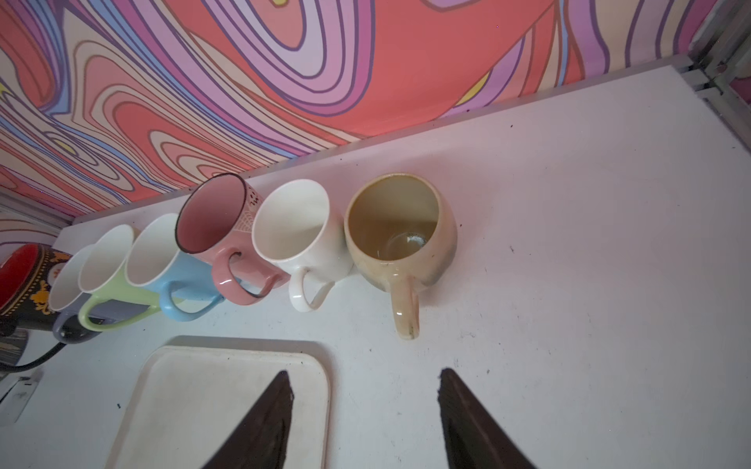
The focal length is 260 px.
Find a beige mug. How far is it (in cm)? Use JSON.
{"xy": [389, 210], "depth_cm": 27.1}
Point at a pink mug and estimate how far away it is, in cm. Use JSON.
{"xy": [217, 213], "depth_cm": 29.6}
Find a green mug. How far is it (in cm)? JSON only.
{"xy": [115, 287], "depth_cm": 30.1}
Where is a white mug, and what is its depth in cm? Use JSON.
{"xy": [314, 255], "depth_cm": 22.5}
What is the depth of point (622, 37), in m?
0.299
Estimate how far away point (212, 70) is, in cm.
35.1
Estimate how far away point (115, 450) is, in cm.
30.9
